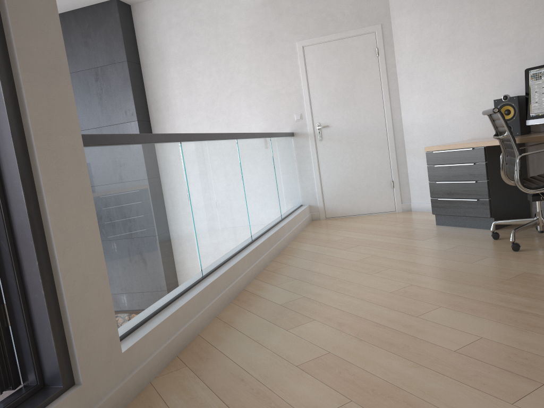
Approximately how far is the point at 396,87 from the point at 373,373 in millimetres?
4106

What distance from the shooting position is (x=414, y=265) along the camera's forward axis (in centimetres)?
324

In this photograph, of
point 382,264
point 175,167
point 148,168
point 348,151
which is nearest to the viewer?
point 148,168

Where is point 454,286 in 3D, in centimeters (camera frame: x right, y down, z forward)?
(105, 48, 272)

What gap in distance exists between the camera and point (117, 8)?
18.8ft

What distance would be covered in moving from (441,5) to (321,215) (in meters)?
2.60

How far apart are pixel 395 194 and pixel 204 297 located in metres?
3.38

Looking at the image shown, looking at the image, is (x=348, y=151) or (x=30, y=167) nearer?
(x=30, y=167)

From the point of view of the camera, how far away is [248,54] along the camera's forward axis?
225 inches

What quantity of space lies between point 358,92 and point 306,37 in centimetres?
90

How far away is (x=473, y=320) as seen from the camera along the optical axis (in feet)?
7.29

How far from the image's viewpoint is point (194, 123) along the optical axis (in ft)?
19.7

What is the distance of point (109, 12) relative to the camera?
227 inches

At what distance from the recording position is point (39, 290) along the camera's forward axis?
1.59 meters

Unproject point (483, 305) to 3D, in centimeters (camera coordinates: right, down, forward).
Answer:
(107, 51, 238)

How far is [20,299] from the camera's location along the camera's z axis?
160 cm

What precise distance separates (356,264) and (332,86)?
2.70 meters

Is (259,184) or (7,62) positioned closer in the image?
(7,62)

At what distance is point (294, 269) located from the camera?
3624mm

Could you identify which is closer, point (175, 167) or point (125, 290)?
point (125, 290)

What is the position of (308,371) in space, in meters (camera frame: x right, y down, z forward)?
(0.15, 0.69, 1.95)

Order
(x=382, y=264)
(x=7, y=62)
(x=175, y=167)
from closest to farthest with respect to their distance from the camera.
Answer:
(x=7, y=62) < (x=175, y=167) < (x=382, y=264)

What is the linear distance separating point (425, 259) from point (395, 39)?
9.53 feet
